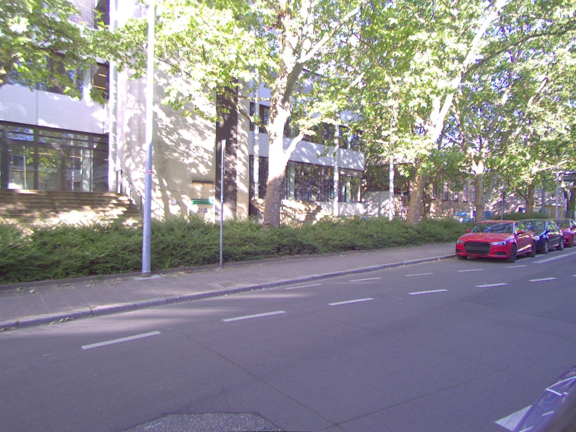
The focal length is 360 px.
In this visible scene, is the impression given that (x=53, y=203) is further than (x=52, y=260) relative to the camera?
Yes

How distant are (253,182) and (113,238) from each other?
1328 centimetres

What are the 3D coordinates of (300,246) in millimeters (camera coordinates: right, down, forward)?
(393, 941, 11694)

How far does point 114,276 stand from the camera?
754 cm

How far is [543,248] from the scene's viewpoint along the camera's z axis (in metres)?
17.0

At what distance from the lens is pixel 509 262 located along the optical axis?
39.1 feet

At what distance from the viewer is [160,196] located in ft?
53.8

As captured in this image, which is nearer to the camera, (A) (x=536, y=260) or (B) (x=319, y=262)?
(B) (x=319, y=262)

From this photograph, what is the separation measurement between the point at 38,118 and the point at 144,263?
14131mm

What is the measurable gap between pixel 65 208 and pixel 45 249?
6845mm

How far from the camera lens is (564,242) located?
17113 millimetres

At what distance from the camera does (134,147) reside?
16149 mm

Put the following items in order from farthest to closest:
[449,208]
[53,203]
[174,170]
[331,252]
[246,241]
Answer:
1. [449,208]
2. [174,170]
3. [53,203]
4. [331,252]
5. [246,241]

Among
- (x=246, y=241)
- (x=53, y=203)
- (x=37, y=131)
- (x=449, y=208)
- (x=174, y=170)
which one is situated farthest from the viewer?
(x=449, y=208)

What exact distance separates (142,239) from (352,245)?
8.11m

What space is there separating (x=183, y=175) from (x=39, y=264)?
10.6m

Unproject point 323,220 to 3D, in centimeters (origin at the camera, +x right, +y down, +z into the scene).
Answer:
(145, 19, 1481)

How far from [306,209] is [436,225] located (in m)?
7.48

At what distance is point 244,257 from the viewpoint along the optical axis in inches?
393

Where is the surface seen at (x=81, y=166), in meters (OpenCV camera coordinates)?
(-11.60, -2.65, 19.46)

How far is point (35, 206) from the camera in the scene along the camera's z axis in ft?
41.5

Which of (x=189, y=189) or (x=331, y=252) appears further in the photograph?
(x=189, y=189)

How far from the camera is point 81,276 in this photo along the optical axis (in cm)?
715
